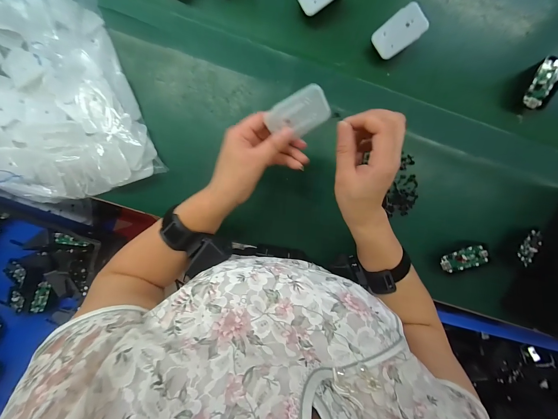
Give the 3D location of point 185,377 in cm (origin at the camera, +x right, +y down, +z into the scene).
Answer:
(-6.4, 11.5, 16.4)

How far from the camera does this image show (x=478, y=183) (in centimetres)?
45.2

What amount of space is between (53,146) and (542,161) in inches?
29.27

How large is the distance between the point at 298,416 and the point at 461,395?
0.189 metres

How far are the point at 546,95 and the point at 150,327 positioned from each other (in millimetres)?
597

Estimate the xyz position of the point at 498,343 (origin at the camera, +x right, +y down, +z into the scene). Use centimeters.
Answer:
(49.1, 30.0, 54.0)

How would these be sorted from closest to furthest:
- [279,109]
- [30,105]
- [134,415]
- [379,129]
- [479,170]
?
[134,415], [379,129], [279,109], [30,105], [479,170]

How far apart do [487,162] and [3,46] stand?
2.660ft

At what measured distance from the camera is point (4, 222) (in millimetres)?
530

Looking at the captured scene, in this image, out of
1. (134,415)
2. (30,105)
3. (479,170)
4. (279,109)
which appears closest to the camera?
(134,415)

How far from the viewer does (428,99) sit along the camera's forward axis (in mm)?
439

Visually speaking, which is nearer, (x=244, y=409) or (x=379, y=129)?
(x=244, y=409)

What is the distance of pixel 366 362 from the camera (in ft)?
0.655

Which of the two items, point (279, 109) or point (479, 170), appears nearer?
point (279, 109)

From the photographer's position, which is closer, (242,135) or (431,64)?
(242,135)

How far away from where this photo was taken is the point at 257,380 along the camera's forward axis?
0.520ft

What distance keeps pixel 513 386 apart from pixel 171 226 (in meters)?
0.792

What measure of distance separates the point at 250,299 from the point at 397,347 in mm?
130

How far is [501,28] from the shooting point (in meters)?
0.372

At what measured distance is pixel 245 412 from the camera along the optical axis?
0.143m

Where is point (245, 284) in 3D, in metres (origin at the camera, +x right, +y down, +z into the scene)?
(-0.030, 0.067, 0.218)

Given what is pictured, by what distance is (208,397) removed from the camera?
15.7 cm

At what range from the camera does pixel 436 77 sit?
426 mm
